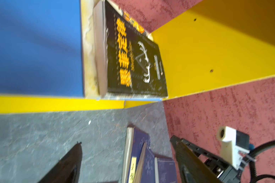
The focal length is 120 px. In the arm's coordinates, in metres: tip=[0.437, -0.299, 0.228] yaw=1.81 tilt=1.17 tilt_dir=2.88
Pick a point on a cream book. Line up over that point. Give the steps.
Cream book: at (89, 48)
Going straight down, the gripper lands at: (40, 148)
Error right in the picture ≈ -0.013 m (measured in the arm's xy plane; from this camera angle, the point appears right of the landing spot)
Error up in the picture ≈ 0.126 m
Picture right, in the arm's axes = (cos(yaw), sin(yaw)) = (cos(1.81), sin(1.81)) = (-0.237, 0.972)
Picture up, in the arm's axes = (-sin(yaw), cos(yaw)) = (-0.972, -0.237)
Move = error right × picture right + error up × picture up = -0.013 × (-0.237, 0.972) + 0.126 × (-0.972, -0.237) = (-0.119, -0.042) m
Goal = tip + move = (0.437, -0.299) + (-0.119, -0.042) = (0.318, -0.341) m
Distance to move = √((-0.119)² + (-0.042)²) = 0.126 m
Lined up before moving (within 0.02 m)? 0.126 ≥ 0.02, so no
